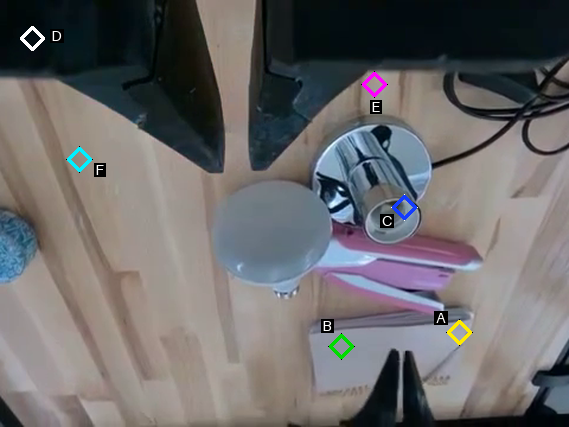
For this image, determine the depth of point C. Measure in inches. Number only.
10.4
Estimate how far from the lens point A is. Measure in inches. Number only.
17.6
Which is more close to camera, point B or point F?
point F
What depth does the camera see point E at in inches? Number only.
11.1
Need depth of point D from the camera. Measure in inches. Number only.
1.4
